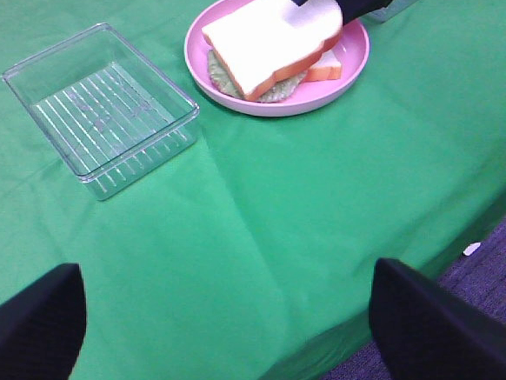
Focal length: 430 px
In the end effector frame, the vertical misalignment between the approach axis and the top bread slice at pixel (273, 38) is 4.9 cm up.
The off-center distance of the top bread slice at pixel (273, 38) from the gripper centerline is 5.5 cm to the right.
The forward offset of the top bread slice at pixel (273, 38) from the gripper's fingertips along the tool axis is 37.7 cm.
